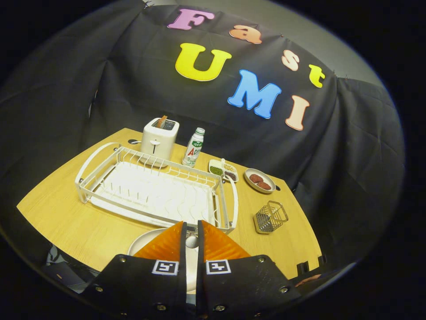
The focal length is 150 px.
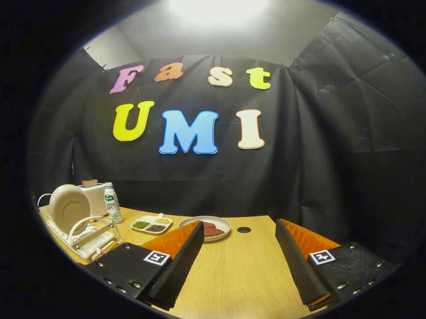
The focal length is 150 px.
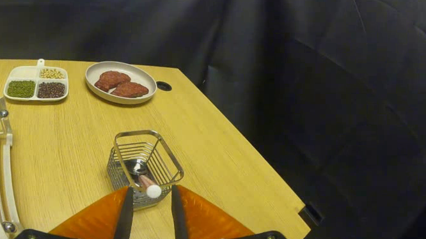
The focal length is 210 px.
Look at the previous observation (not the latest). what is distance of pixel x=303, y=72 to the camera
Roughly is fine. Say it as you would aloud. seventy-two centimetres
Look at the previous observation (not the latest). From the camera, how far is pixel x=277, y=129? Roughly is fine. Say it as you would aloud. eighty-two centimetres
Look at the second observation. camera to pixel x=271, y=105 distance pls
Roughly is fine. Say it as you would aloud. eighty-six centimetres
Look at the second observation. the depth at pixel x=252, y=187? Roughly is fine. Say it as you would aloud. seventy-nine centimetres
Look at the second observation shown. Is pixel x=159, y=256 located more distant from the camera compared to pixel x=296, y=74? no
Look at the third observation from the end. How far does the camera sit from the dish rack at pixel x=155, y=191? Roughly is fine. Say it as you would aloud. forty-two centimetres
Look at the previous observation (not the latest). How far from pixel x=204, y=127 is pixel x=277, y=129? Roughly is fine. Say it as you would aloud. forty-four centimetres
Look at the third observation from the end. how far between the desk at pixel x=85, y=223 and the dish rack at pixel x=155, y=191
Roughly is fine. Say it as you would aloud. twenty-five centimetres
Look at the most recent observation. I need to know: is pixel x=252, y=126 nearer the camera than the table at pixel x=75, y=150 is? no
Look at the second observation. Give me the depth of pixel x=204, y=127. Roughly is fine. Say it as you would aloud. eighty-seven centimetres
